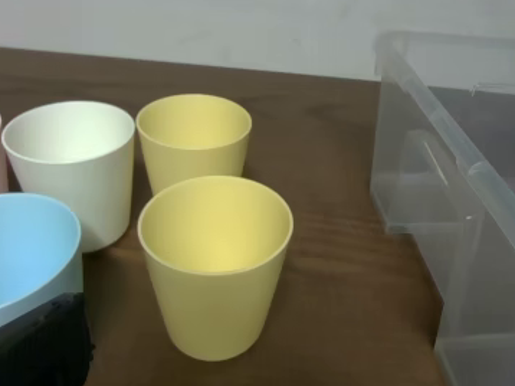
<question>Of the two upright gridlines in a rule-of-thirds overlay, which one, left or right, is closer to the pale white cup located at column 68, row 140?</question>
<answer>Left.</answer>
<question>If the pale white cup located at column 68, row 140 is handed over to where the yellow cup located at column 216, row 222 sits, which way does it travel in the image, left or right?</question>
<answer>Right.</answer>
